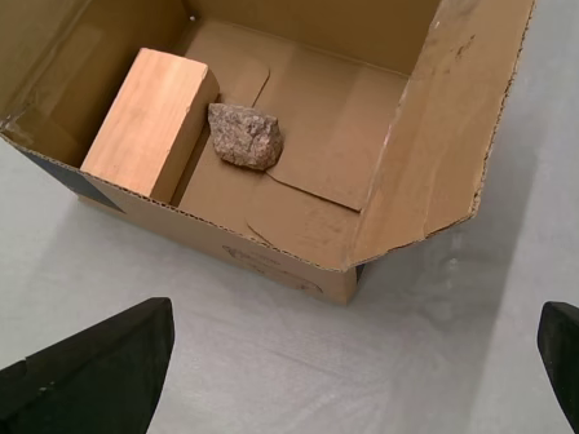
Tell me how far into the scene the spot at pixel column 301, row 150 sits, measured from the camera. A rough figure will do. Reply in plain English.
=> Measured from the camera, the spot at pixel column 301, row 150 is 15 inches away.
Tell me how far into the scene the spot at pixel column 128, row 270 sits, measured from the camera. A rough figure will do. Reply in plain English.
=> From where the picture was taken, the spot at pixel column 128, row 270 is about 15 inches away.
What is the depth value of the spot at pixel column 458, row 283? A rough figure will do. Reply in plain English.
=> The distance between the camera and the spot at pixel column 458, row 283 comes out to 13 inches.
